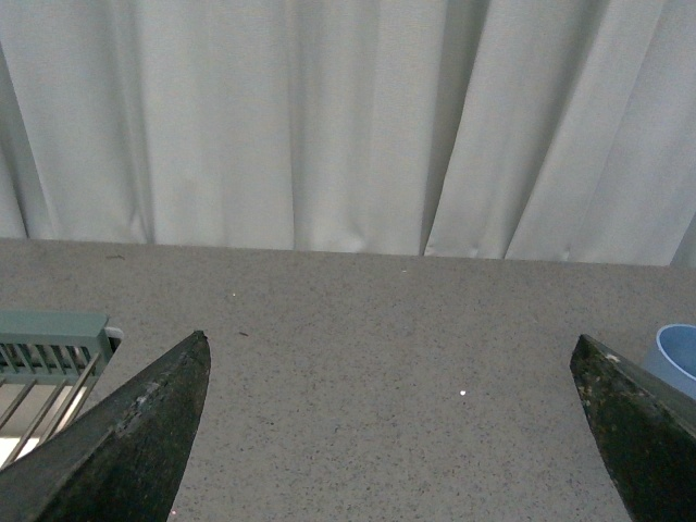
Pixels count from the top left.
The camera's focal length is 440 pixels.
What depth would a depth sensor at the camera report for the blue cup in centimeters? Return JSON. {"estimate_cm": 35}
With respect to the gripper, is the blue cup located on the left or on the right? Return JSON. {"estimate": "right"}
